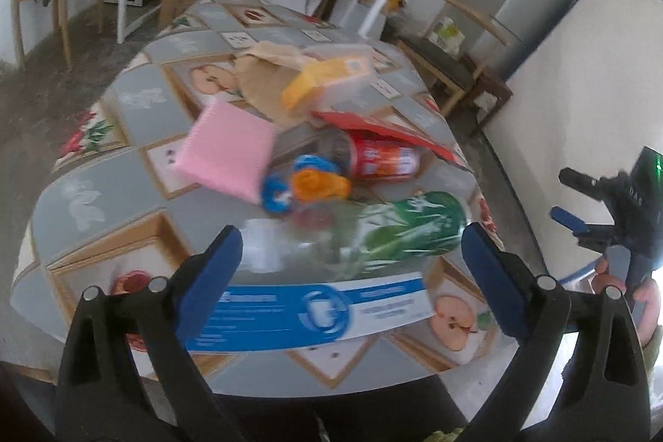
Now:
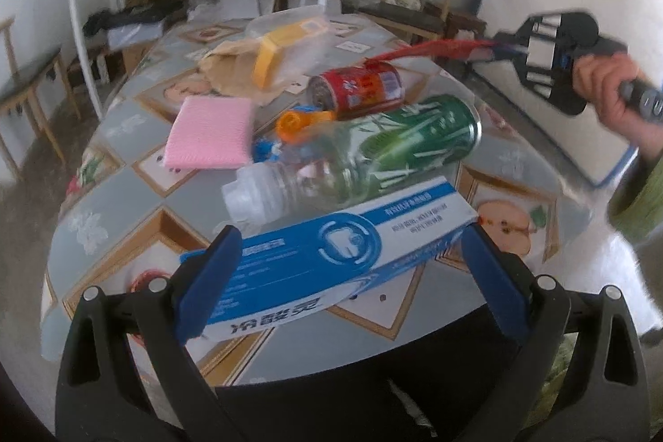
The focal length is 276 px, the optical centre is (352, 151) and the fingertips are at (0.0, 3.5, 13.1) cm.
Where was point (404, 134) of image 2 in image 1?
[402, 233]
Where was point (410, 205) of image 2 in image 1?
[384, 293]
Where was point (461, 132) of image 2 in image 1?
[449, 237]
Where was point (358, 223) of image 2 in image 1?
[338, 299]
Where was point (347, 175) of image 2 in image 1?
[343, 255]
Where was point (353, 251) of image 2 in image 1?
[326, 322]
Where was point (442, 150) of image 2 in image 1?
[427, 250]
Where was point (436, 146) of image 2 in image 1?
[423, 246]
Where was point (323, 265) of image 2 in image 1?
[300, 328]
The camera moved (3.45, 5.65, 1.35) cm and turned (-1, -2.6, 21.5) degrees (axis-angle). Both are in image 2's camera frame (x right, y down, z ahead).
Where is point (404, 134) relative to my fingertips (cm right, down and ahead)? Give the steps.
In image 1: (402, 233)
Lens distortion: small
Without the rotation = (402, 233) rotated by (1, 2.6, -21.5) degrees = (441, 202)
Disparity in y = 202 − 134 = 68 px
Pixels from centre = 202 − 151 = 51 px
Depth = (focal length × move down − pixels from centre × move ahead) ÷ disparity = (276 × 5.65 − 51 × 1.35) ÷ 68 = (1559.4 − 68.85) ÷ 68 = 1490.55 ÷ 68 = 21.9 cm
Right of the camera = (x − centre x) × depth ÷ focal length = (404 − 352) × 21.9 ÷ 276 = 4.1 cm
Down from the camera = (y − centre y) × depth ÷ focal length = (134 − 151) × 21.9 ÷ 276 = -1.3 cm
Offset = (right, down, depth) − fingertips = (4.1, -1.3, 21.9) − (0.0, 3.5, 13.1) = (4.1, -4.8, 8.8) cm
If I closed now, would that point be between the fingertips? no
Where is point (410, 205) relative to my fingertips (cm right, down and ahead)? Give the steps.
In image 1: (384, 293)
Lens distortion: too large to triangulate
Estimated depth ≈ 19.5 cm
Right of the camera = (x − centre x) × depth ÷ focal length = (410 − 352) × 19.5 ÷ 276 = 4.1 cm
Down from the camera = (y − centre y) × depth ÷ focal length = (205 − 151) × 19.5 ÷ 276 = 3.8 cm
Offset = (right, down, depth) − fingertips = (4.1, 3.8, 19.5) − (0.0, 3.5, 13.1) = (4.1, 0.3, 6.4) cm
If I closed now, would that point be between the fingertips? no
